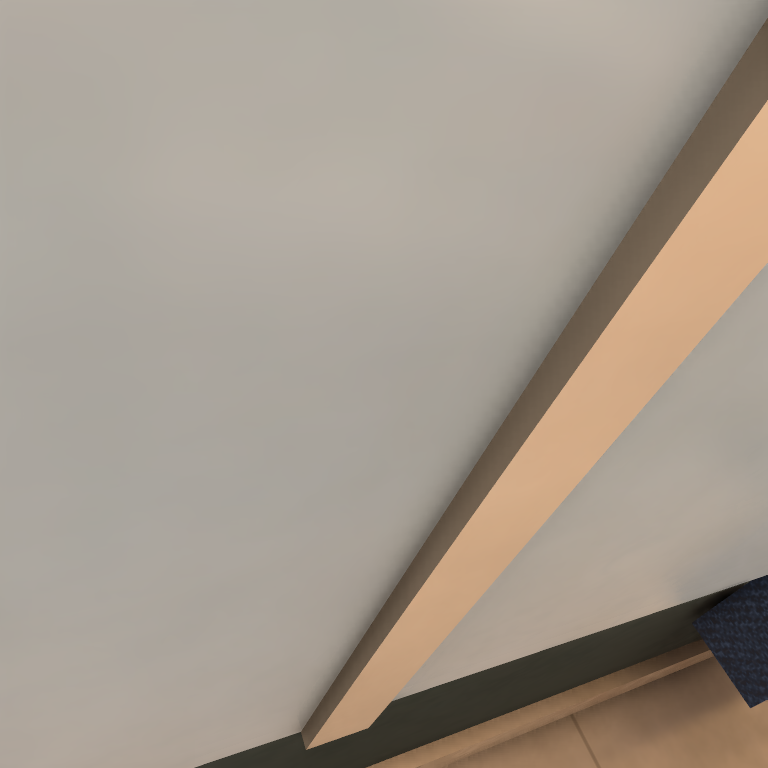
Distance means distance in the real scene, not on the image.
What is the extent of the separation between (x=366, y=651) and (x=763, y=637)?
2.229 feet

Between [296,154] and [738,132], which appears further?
[738,132]

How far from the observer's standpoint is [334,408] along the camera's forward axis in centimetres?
15.2

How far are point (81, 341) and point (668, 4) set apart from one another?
11.3 cm

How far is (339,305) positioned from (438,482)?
91 mm

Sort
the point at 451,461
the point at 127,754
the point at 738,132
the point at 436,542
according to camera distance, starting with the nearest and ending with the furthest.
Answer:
1. the point at 738,132
2. the point at 451,461
3. the point at 436,542
4. the point at 127,754

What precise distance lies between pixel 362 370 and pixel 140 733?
0.220 meters

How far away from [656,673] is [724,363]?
1.013 meters

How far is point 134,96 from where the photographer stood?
0.085 metres

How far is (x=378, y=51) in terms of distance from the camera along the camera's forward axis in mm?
92

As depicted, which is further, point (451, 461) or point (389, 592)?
point (389, 592)

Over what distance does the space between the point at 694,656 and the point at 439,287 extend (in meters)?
1.162

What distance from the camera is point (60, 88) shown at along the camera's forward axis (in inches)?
3.17

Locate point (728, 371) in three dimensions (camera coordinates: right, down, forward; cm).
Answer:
(11.9, -0.4, 22.0)

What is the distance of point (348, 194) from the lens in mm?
108

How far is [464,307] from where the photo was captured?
14.2cm

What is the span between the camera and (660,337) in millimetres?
164

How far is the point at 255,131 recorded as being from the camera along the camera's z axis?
94 mm

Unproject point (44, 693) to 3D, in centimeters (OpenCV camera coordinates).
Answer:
(-11.1, 10.1, 20.8)

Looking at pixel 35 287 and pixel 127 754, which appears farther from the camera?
pixel 127 754

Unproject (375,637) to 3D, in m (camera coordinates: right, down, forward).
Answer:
(-0.004, 0.109, 0.274)

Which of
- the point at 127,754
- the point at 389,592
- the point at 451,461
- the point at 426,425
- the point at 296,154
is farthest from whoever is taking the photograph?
the point at 127,754

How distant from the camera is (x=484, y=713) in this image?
0.822m
